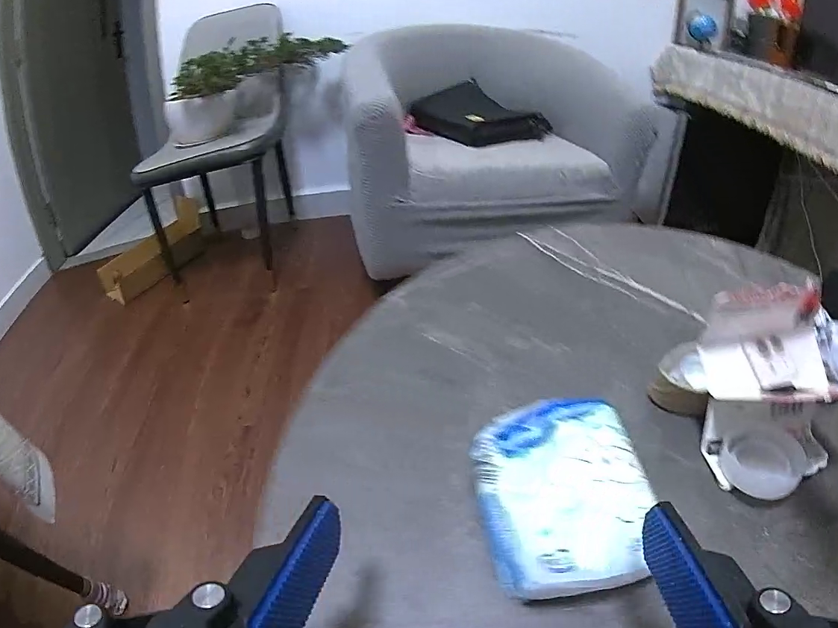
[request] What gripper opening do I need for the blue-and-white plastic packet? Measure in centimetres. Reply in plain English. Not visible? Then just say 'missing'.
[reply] About 6.0 centimetres across.
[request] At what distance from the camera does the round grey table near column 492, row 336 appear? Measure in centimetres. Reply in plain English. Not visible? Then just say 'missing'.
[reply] 23.8 centimetres.
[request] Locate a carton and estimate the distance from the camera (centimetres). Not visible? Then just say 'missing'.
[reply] column 768, row 350, 18.7 centimetres
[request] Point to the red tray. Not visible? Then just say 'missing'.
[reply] missing
